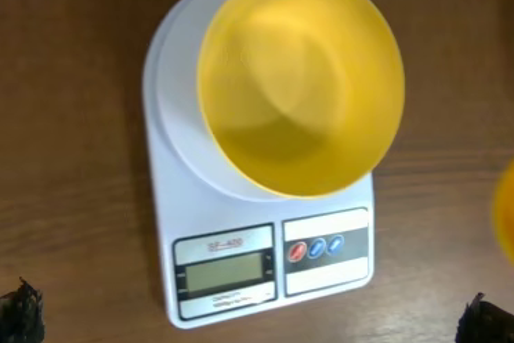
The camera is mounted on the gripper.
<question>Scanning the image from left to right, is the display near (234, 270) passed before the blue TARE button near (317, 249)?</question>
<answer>yes</answer>
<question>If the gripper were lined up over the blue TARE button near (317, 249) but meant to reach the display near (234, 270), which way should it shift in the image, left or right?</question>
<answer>left</answer>
